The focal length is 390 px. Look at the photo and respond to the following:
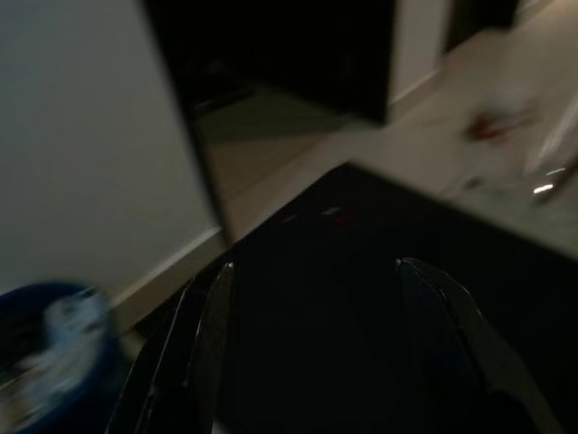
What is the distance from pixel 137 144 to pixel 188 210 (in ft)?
0.719

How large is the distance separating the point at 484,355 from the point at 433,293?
0.74 inches

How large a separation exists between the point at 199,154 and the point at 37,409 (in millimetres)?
574

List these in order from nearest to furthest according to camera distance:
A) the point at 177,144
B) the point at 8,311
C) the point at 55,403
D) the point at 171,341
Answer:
1. the point at 171,341
2. the point at 55,403
3. the point at 8,311
4. the point at 177,144

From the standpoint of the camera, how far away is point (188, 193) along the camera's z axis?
94.3 cm

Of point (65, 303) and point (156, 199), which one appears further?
point (156, 199)

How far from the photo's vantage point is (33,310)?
0.722 metres

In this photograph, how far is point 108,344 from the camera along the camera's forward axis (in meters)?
0.641

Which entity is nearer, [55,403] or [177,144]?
[55,403]

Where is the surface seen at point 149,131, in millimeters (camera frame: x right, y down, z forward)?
(-291, -178, 811)

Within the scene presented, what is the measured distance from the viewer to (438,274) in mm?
95

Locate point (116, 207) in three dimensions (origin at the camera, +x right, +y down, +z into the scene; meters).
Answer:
(-0.370, -0.021, 0.829)

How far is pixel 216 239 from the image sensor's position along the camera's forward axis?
1070mm

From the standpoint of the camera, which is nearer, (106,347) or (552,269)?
(106,347)

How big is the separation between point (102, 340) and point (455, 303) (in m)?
0.684

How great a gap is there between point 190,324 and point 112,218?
837mm

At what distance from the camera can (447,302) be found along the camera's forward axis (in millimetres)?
81

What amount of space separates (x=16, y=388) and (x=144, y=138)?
504 millimetres

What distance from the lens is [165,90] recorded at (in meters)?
0.797

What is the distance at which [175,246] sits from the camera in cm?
99.3

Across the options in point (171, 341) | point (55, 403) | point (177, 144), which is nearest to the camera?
point (171, 341)

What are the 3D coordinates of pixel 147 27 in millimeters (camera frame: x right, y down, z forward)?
(-262, -352, 719)

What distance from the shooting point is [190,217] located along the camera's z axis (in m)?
0.984
